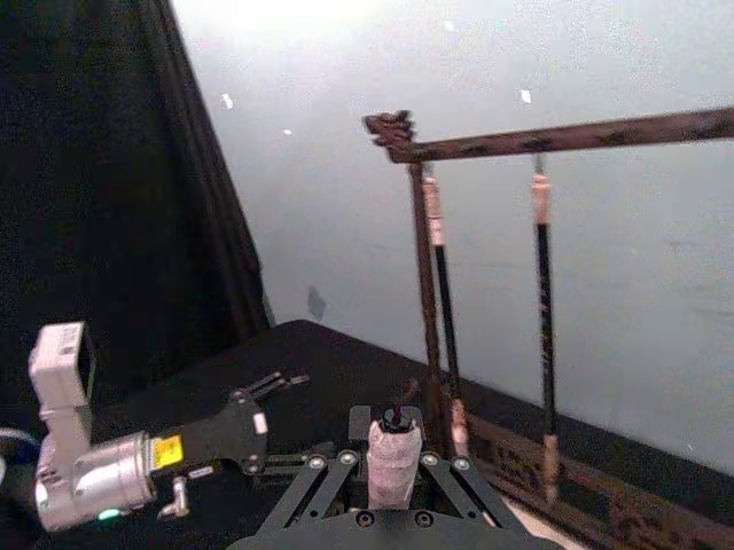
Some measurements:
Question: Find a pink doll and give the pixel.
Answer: can't see any pink doll

